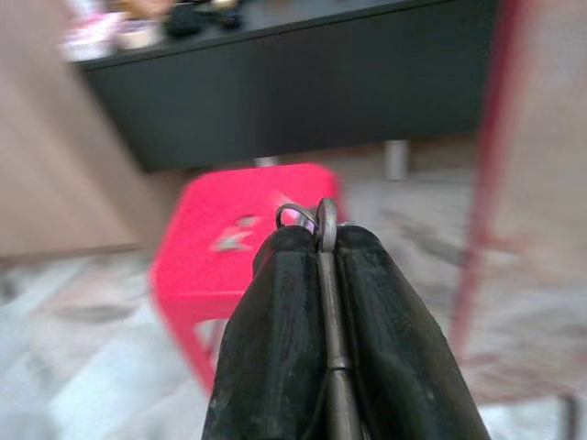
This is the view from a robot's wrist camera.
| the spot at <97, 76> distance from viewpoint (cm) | 89.3 |
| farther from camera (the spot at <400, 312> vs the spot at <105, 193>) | spot at <105, 193> |
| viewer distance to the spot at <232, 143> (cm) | 100.5 |
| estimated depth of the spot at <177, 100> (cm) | 92.5 |
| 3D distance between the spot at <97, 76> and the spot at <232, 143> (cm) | 35.4 |
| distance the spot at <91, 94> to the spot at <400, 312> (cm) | 105.8 |
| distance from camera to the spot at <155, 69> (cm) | 87.5 |
